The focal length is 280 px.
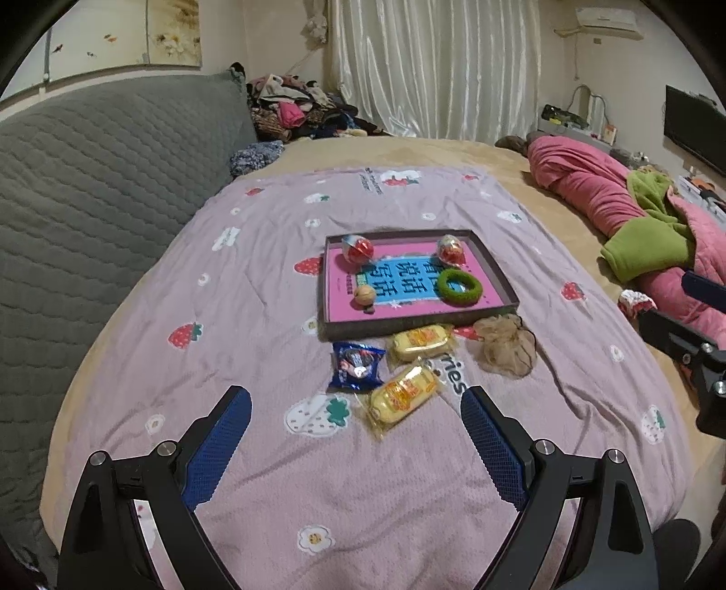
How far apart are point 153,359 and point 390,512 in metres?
0.394

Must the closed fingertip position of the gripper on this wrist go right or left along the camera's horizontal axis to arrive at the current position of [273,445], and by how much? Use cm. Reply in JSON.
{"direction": "left", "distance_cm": 9.4}

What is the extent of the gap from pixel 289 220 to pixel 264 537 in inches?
24.73

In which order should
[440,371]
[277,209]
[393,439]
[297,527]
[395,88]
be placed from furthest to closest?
[395,88] > [277,209] > [440,371] > [393,439] > [297,527]

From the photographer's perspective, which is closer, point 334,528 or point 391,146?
point 334,528

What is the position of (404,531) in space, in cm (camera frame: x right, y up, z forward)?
(4.4, -21.0, 20.4)

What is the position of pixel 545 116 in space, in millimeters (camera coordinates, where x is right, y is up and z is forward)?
(2066, 2146, 2009)

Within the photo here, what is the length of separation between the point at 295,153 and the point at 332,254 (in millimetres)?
1057

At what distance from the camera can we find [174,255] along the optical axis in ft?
1.840

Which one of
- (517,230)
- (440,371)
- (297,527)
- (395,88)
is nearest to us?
(297,527)

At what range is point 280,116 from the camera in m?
1.414

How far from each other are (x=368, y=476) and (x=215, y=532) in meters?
0.179

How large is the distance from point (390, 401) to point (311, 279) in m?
0.279

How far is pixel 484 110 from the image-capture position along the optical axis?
208.0 cm

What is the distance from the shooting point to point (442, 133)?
7.320 feet

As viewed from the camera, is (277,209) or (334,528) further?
(277,209)

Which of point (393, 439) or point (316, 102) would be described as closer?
point (393, 439)

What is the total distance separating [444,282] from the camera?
1.462 feet

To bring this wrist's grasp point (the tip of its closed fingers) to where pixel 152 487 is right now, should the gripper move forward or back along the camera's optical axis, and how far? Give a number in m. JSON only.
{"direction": "back", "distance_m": 0.082}

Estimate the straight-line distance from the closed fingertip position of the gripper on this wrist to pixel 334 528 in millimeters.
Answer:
194

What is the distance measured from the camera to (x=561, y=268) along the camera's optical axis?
48.4 centimetres

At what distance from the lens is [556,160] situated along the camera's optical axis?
2.324ft

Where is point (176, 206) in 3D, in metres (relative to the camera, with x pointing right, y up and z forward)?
(-0.583, 0.333, 0.714)

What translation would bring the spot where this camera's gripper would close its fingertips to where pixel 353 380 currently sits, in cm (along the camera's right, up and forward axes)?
(-0.6, -4.8, 19.6)

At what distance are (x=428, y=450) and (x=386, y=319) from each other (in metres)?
0.183

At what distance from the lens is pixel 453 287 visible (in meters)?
0.462

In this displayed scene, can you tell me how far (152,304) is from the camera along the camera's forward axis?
43.7 cm
